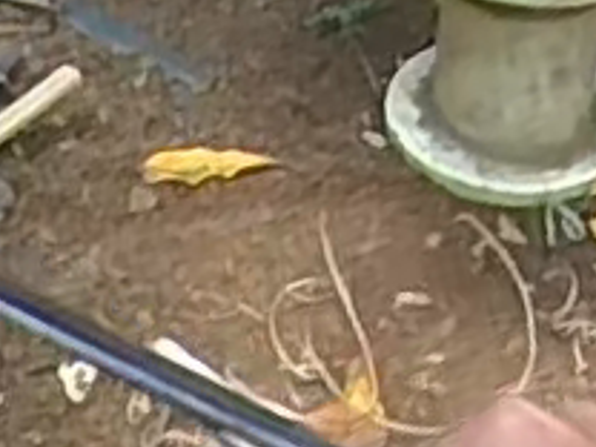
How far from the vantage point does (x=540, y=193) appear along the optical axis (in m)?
1.278

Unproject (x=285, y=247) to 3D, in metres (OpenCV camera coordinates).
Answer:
(-0.009, 0.018, 1.209)

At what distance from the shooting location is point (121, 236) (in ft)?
3.939

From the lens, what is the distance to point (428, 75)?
1.355 metres

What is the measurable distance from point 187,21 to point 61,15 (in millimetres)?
113

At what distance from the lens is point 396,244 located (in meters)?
1.224

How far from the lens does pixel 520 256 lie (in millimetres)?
1200

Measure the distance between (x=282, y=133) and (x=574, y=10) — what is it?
0.265 metres

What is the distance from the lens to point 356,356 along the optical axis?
1123 millimetres

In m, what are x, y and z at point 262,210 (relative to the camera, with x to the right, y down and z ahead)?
(-0.027, -0.010, 1.247)

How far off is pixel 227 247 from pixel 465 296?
6.96 inches

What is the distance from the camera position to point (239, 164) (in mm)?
1271

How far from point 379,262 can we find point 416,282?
3.3 cm

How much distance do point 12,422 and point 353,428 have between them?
0.221 metres

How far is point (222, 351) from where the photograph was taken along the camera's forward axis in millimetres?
1125

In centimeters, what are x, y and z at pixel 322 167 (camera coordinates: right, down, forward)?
(1.9, -4.4, 129.6)

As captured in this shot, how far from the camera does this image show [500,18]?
1.230 meters
